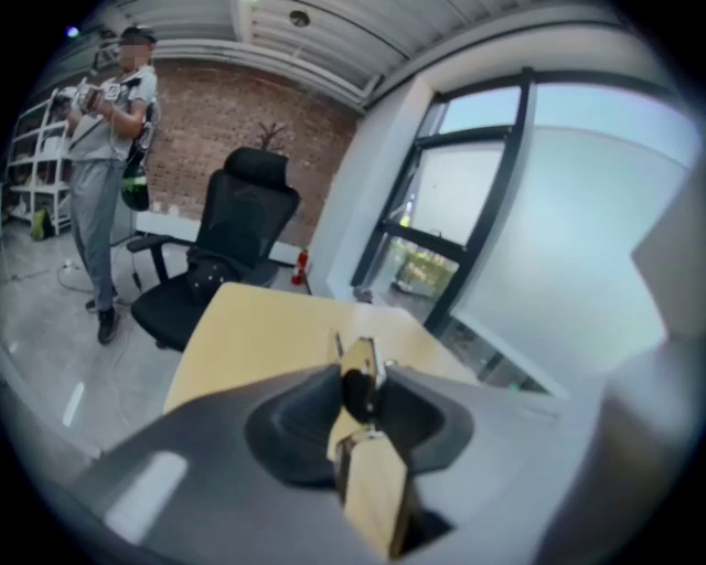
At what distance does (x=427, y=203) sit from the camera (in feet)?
3.803

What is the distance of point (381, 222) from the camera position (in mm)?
1424

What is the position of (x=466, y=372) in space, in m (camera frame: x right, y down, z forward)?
(0.301, 0.245, 0.370)

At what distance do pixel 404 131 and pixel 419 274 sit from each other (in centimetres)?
126.6

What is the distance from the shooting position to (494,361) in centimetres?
63.1

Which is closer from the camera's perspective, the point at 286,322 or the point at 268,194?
the point at 286,322

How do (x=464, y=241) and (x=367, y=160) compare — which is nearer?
(x=464, y=241)

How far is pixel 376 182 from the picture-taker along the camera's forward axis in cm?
127.6

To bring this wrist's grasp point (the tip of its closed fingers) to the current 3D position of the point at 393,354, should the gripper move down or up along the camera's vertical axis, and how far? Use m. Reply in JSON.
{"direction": "down", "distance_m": 0.112}

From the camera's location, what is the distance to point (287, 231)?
7.221 ft

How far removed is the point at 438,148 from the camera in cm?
106.1

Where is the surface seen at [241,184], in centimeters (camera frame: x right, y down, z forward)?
(-56.9, -48.7, 66.3)

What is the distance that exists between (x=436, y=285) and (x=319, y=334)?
3.122ft

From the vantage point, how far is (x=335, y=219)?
167.4cm

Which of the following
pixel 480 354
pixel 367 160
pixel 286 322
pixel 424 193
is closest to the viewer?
pixel 286 322

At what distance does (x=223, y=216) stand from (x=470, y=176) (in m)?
1.481

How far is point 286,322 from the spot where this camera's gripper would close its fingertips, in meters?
0.265

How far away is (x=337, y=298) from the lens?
1.273m

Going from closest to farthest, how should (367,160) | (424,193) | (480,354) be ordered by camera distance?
(480,354)
(424,193)
(367,160)

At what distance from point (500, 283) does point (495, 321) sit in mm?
190

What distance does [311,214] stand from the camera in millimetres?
2232

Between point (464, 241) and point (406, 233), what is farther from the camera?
point (406, 233)

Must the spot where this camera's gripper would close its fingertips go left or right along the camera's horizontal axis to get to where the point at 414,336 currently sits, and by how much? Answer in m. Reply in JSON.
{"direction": "right", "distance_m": 0.169}

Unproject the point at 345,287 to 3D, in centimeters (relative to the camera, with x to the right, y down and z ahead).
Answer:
(-8.8, 4.8, 153.9)

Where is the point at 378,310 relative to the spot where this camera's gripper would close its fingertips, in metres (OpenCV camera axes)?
(0.071, 0.041, 0.435)

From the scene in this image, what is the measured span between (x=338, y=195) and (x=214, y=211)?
141.1 cm

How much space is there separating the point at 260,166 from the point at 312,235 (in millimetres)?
1762
